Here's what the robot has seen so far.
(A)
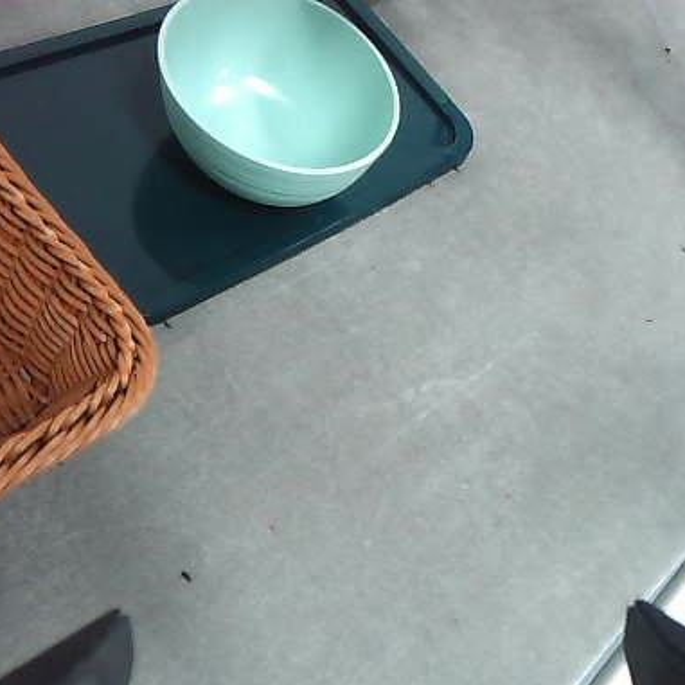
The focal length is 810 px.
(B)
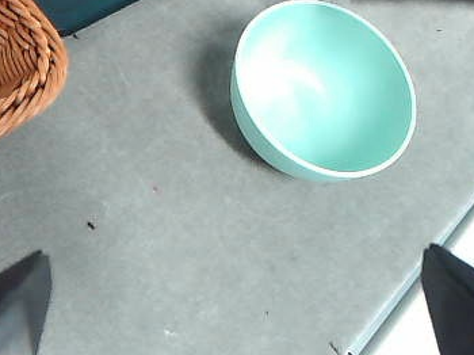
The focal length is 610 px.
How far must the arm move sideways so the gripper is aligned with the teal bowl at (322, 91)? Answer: Right by 5.9 cm
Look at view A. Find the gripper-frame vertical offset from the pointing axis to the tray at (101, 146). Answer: Up by 6.1 cm
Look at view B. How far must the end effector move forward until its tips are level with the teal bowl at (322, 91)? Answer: 31.5 cm
